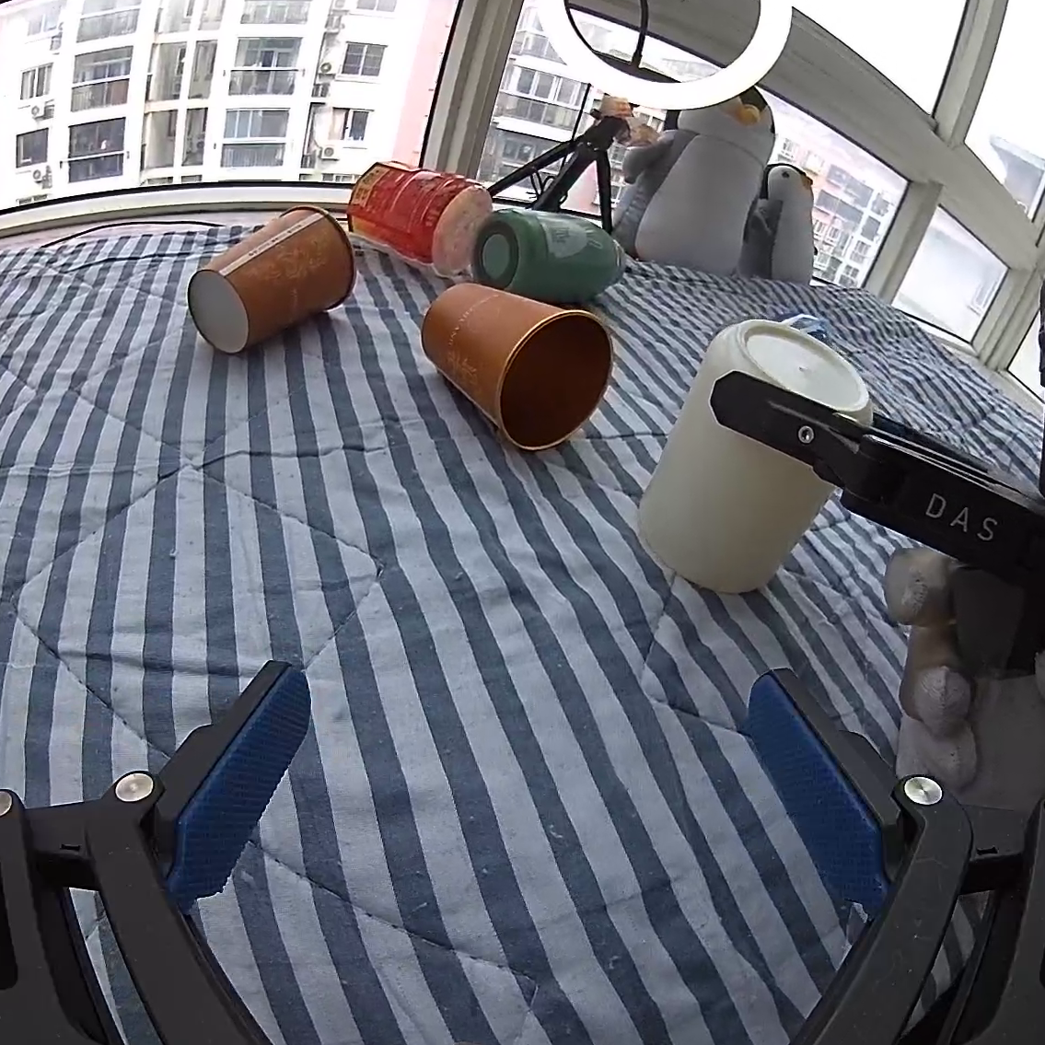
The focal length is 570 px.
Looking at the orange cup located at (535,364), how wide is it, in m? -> 0.060
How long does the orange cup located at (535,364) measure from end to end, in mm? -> 101
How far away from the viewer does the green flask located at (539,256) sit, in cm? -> 39.2
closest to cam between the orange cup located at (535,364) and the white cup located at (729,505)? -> white cup
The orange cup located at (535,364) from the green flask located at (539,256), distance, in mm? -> 143
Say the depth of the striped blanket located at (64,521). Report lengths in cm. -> 17.0
